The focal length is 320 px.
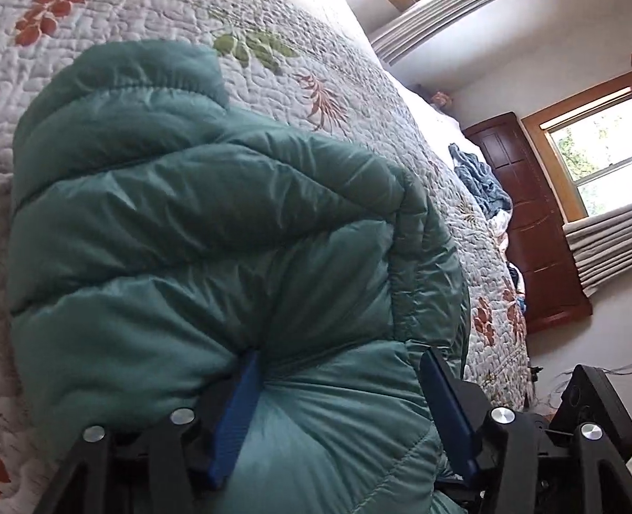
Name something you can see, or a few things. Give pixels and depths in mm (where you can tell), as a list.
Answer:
- leaf-patterned quilt (142,17)
- dark wooden door (536,227): 1983 mm
- teal quilted puffer jacket (216,227): 97 mm

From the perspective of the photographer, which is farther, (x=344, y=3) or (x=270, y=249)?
(x=344, y=3)

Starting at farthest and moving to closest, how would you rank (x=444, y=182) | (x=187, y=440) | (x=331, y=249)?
(x=444, y=182)
(x=331, y=249)
(x=187, y=440)

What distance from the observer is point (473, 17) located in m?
1.661

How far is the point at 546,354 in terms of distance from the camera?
1.951 meters

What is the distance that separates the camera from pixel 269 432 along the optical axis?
0.298ft

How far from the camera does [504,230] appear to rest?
1.976 metres

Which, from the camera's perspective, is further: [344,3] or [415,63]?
[415,63]

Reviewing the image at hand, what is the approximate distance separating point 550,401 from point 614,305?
901 millimetres

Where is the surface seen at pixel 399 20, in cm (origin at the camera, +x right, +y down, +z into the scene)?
(50.8, -156.9, 164.4)

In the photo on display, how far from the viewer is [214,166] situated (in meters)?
0.094

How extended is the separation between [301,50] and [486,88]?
282.4cm

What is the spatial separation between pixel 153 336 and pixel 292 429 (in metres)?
0.054

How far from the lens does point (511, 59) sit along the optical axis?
2123 mm

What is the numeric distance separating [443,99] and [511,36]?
89.6cm

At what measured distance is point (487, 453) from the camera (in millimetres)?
63

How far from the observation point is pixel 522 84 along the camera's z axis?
210.8cm

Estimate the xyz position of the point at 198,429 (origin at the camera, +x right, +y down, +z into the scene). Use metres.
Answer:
(-0.033, 0.046, 0.074)
